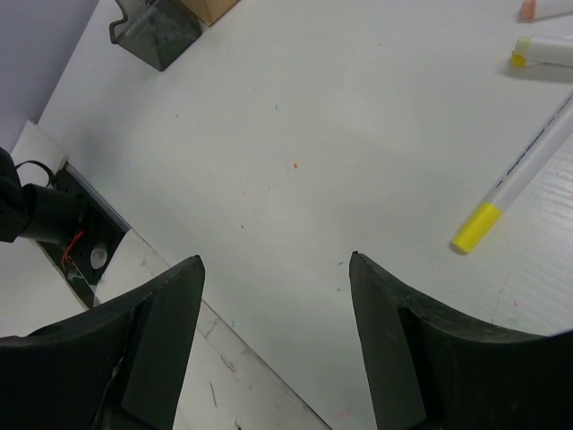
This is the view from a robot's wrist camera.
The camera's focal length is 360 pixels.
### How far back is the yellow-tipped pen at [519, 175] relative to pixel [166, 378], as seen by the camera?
About 10.0 centimetres

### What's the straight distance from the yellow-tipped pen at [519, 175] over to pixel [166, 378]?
About 21.1 centimetres

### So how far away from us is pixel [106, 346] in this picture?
About 7.1 centimetres

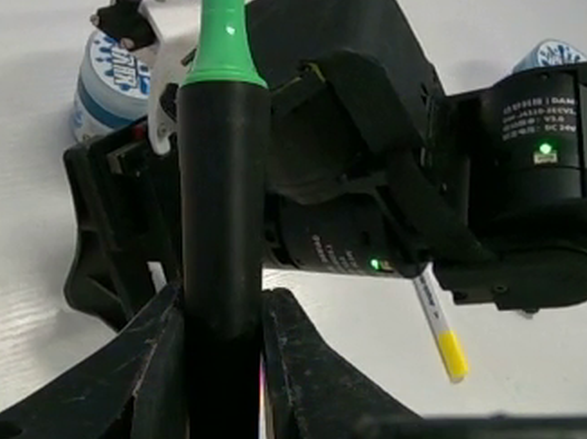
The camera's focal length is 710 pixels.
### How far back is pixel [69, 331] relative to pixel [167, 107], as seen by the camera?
About 10.8 centimetres

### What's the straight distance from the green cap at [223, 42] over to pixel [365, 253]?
About 16.0 centimetres

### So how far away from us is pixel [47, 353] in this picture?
About 38.5 centimetres

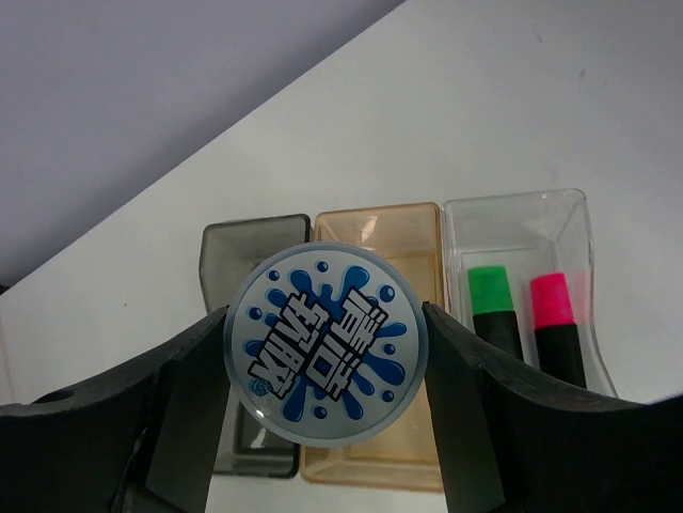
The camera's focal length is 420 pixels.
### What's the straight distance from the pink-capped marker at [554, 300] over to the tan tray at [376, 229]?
About 12.0 centimetres

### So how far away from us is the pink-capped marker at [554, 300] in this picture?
About 25.8 centimetres

